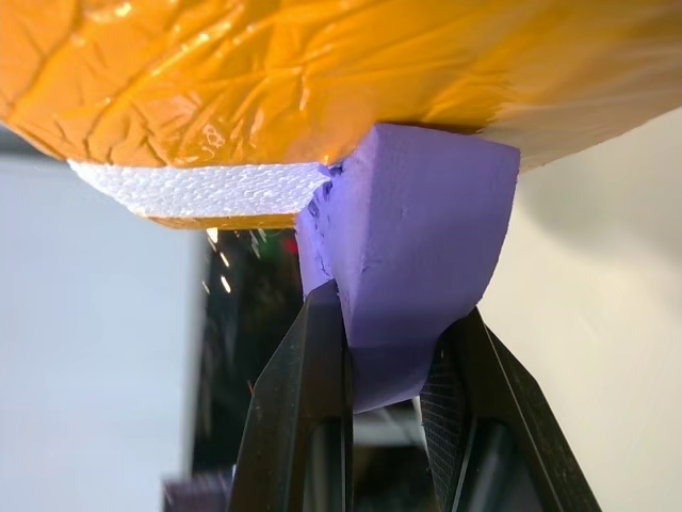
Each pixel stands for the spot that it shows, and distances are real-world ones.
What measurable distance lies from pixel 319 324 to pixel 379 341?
0.43 inches

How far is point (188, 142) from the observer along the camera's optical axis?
6.6 cm

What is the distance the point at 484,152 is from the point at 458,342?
0.030 meters

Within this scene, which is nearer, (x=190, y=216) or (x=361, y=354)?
(x=361, y=354)

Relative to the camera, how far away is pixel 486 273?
0.218 ft

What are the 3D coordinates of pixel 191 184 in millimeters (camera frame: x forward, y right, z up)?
(80, -28, 14)

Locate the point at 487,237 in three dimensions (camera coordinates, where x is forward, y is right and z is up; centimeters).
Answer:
(6.4, 2.2, 0.3)

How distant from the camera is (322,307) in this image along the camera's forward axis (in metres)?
0.072

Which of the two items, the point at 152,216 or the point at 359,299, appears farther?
the point at 152,216

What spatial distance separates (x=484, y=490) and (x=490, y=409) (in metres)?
0.014

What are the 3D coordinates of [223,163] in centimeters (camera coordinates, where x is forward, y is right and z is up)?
(7.2, -2.0, 1.6)

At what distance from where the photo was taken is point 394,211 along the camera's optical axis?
61 millimetres

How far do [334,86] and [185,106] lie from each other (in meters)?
0.022

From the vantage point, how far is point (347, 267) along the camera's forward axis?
0.068 metres

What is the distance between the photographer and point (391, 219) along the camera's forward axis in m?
0.062

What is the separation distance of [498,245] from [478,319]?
1.4cm

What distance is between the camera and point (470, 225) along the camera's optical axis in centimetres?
6.3

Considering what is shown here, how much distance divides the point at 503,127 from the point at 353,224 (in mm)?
27

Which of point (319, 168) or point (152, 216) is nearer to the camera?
point (319, 168)

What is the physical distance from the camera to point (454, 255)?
0.212 feet

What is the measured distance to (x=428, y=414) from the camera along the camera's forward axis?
0.079 metres
